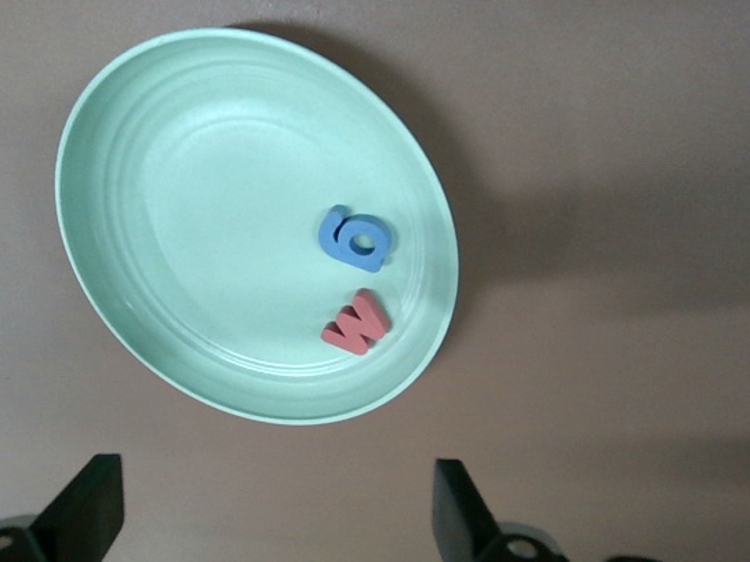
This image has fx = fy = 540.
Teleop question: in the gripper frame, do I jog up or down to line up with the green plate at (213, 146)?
up
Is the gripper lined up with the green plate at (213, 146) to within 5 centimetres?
no
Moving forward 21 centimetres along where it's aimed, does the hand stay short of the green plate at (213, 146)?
no
